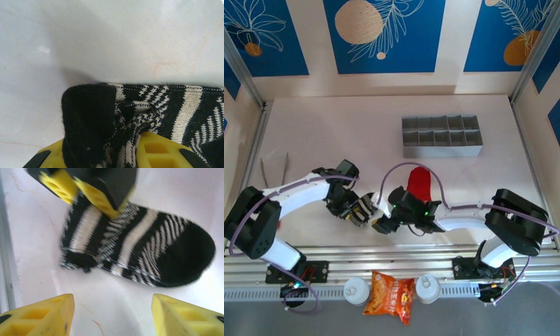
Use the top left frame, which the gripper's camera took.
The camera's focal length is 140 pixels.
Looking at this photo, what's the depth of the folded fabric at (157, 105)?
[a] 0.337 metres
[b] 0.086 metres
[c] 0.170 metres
[b] 0.086 metres
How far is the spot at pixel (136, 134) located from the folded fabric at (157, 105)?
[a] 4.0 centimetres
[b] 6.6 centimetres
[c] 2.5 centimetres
[c] 2.5 centimetres
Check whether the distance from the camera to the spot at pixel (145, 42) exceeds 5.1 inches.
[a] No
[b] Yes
[a] No
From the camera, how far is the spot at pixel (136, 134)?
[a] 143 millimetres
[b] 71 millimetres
[b] 71 millimetres
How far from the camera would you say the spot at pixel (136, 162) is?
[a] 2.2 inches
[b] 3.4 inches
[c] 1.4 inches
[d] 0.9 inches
[a] 2.2 inches
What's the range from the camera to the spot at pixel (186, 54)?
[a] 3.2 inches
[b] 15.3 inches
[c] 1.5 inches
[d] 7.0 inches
[a] 3.2 inches
